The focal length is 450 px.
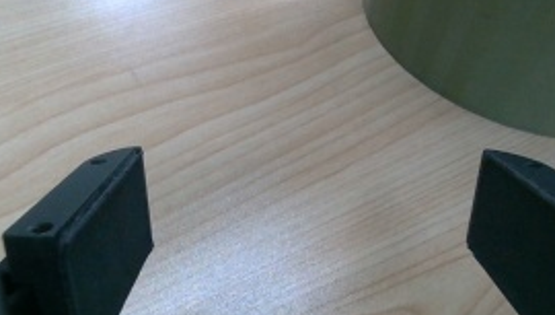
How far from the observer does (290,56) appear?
202 millimetres

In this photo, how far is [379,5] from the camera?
206 mm

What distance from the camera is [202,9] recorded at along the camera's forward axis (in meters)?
0.219

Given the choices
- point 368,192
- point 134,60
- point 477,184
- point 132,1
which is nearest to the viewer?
point 477,184

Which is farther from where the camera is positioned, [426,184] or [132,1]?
[132,1]

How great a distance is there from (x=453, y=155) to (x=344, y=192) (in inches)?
1.92

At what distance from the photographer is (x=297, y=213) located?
15.1cm

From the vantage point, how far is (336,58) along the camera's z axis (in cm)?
20.3

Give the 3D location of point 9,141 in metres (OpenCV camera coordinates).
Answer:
(-0.097, -0.006, 0.161)

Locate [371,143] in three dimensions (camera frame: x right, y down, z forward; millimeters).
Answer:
(36, -5, 173)

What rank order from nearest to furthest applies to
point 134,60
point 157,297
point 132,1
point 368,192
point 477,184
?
1. point 477,184
2. point 157,297
3. point 368,192
4. point 134,60
5. point 132,1

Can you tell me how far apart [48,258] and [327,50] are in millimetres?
164

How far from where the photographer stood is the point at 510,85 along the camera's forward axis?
17.0cm

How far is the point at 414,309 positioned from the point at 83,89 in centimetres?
14.8

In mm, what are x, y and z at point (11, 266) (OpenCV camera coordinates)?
(-41, 17, 68)

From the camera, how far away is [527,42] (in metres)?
0.156

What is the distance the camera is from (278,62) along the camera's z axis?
0.198 metres

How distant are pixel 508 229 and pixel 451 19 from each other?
0.104 m

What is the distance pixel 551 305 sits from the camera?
3.14 inches

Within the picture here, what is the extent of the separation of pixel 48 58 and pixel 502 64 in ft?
0.595

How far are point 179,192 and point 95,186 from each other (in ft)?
0.227

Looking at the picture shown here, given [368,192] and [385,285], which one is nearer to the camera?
[385,285]
